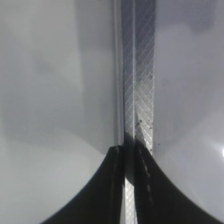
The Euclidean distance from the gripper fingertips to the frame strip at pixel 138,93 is 4 centimeters.
